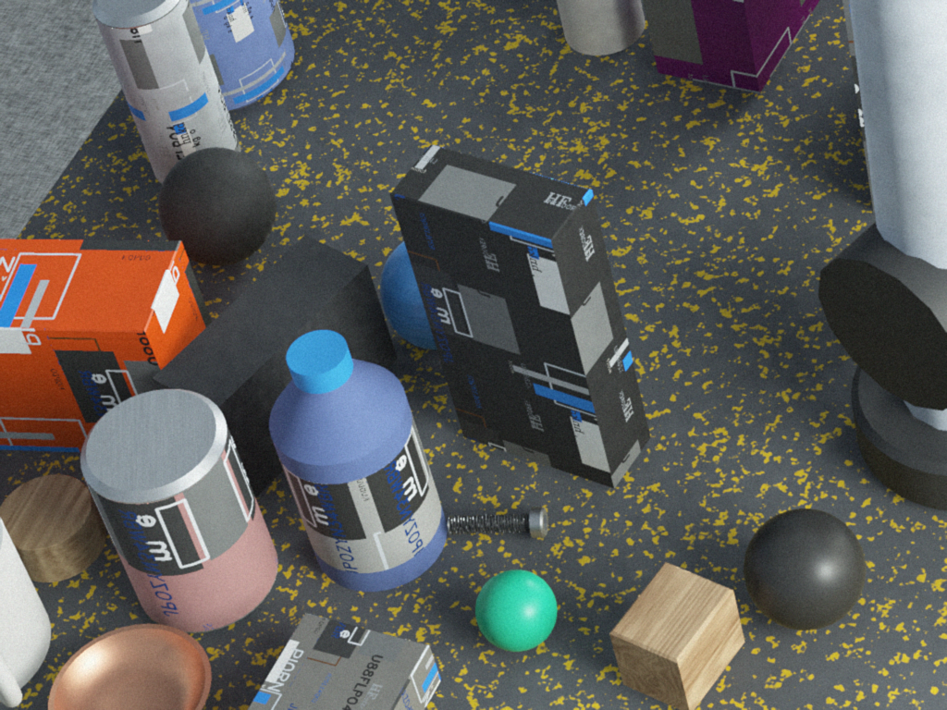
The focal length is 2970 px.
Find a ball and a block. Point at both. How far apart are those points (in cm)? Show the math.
Ball: pixel (805, 569), depth ~ 138.6 cm
Block: pixel (677, 637), depth ~ 138.5 cm
Difference across the image ~ 6.8 cm
Depth difference = 138.6 - 138.5 = 0.1 cm
Straight-line distance = sqrt(difference across the image**2 + depth difference**2) = sqrt(6.8**2 + 0.1**2) = 6.8 cm
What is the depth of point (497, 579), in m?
1.438
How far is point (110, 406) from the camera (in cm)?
157.2
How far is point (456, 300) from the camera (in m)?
1.468
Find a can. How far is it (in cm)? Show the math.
Position in the image: (179, 509)
Opposite edges: (134, 397), (223, 626)
Apparent size = sqrt((223 - 134)**2 + (626 - 397)**2) = 246 px
Real size ~ 12.6 cm
Depth = focal length * real size / apparent size = 2970 * 12.6 / 246 = 152.1 cm
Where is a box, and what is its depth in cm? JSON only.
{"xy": [523, 312], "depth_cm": 144.2}
